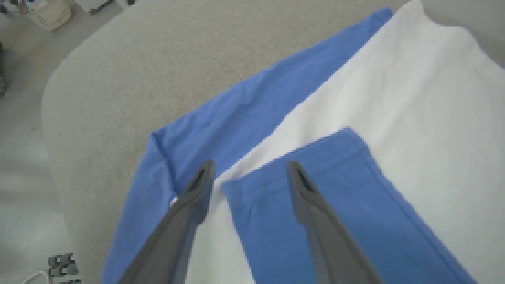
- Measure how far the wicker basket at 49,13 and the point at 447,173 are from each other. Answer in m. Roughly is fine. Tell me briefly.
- roughly 1.91 m
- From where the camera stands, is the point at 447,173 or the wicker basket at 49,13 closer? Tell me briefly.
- Going with the point at 447,173.
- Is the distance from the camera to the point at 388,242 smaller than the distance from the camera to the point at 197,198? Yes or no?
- No
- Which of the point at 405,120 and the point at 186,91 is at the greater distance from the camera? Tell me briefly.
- Farther: the point at 186,91
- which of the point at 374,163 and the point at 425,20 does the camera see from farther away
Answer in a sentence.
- The point at 425,20 is the farther one.
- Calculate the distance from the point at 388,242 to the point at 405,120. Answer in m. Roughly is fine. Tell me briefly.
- approx 0.09 m
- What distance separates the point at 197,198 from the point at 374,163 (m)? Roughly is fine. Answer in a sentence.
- That's roughly 0.12 m.
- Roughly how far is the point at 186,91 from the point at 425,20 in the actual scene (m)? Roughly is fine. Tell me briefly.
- Somewhere around 0.25 m.
